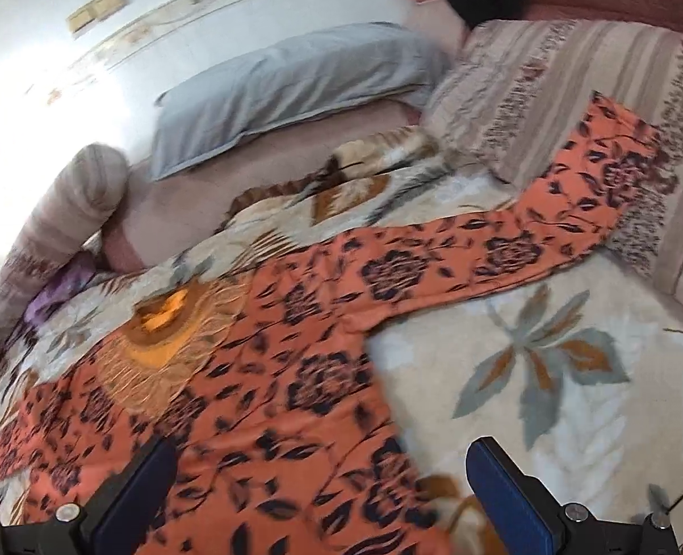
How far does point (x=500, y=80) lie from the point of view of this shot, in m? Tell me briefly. Looking through the camera, point (x=500, y=80) is about 0.451 meters away.
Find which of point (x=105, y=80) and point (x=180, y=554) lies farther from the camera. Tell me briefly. Checking point (x=105, y=80) against point (x=180, y=554), the farther from the camera turns out to be point (x=105, y=80).
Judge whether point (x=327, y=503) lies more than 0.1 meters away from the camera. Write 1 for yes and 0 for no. 1
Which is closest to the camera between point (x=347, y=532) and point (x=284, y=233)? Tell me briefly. For point (x=347, y=532) versus point (x=284, y=233), closer to the camera is point (x=347, y=532).
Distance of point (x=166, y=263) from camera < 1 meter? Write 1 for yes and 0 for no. 1
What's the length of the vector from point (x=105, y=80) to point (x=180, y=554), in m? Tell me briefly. A straight line from point (x=105, y=80) to point (x=180, y=554) would be 1.084 meters long.
